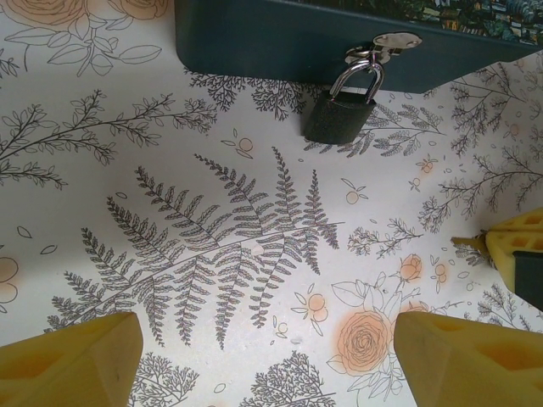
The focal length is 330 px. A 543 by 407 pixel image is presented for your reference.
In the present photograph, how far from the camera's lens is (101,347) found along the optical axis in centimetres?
7.2

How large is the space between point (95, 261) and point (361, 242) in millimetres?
148

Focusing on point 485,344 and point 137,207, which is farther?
point 137,207

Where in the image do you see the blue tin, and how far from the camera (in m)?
[271,42], 0.141 m

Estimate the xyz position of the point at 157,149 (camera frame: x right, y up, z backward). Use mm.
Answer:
(-58, 27, -164)

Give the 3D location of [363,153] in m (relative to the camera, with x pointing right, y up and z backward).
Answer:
(0.056, 0.032, -0.207)

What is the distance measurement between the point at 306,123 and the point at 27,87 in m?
0.137

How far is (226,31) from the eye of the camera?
131 mm

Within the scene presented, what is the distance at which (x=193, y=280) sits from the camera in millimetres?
170

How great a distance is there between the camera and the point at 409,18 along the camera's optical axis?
0.416 ft

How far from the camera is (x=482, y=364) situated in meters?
0.062

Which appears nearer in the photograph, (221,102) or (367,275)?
(221,102)

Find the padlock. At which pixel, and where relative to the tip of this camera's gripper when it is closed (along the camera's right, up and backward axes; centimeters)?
(338,119), offset (3.2, 8.0, -8.2)

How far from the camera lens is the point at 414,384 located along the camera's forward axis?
0.088 meters

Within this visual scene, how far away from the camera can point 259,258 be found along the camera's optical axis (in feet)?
0.599

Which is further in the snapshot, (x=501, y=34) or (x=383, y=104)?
(x=383, y=104)

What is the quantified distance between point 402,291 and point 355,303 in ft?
0.123

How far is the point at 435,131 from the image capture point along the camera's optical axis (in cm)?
22.9

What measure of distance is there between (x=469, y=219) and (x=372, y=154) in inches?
3.77
